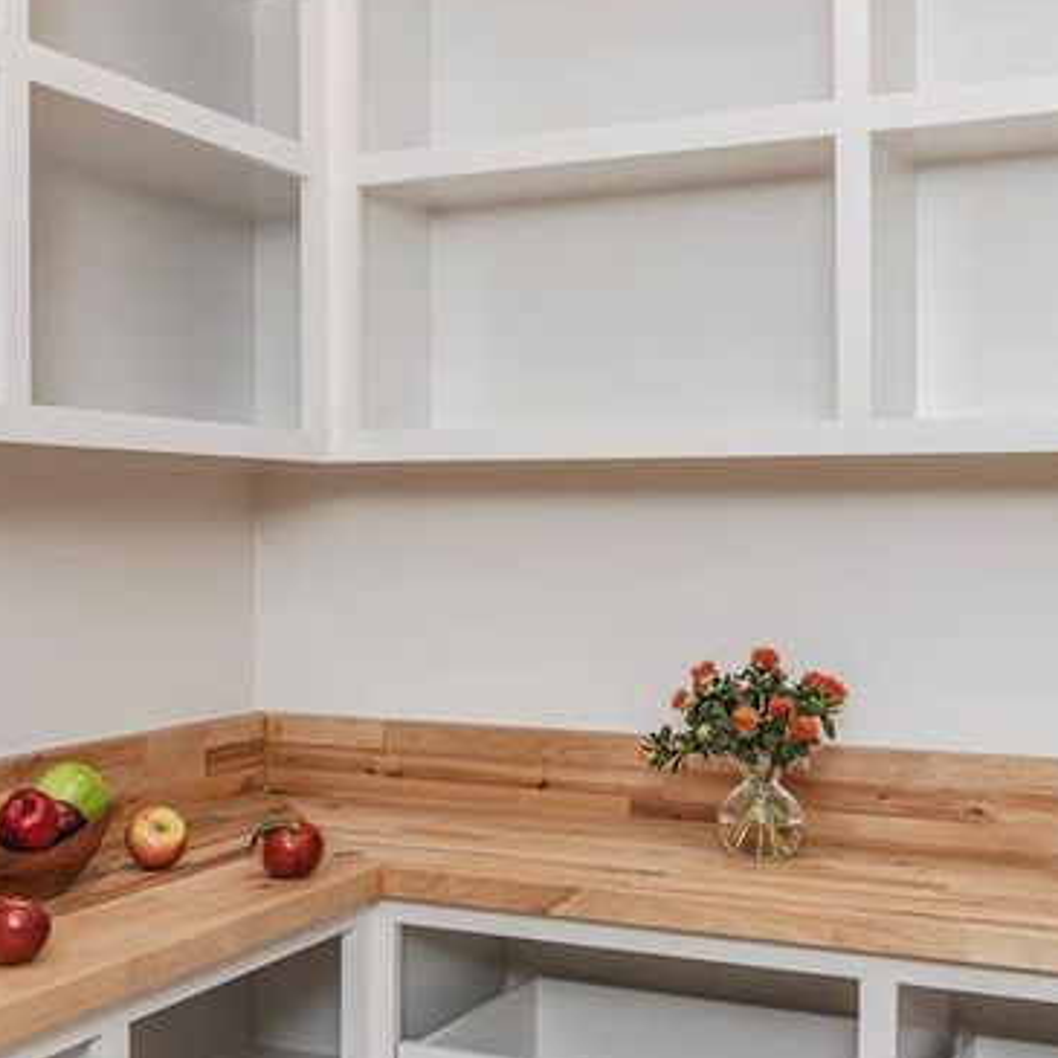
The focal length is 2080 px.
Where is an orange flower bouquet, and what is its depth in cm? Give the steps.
Pixel: (752, 743)
Opposite edges: (749, 656), (757, 856)
Apparent size = √((757 - 749)² + (856 - 656)²) = 200 px
True size ≈ 23.3 cm
Distance from the camera = focal length · true size / apparent size = 2080 · 23.3 / 200 = 242.3 cm
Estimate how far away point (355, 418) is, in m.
2.642
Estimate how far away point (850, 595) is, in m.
2.605
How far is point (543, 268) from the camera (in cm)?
280.5
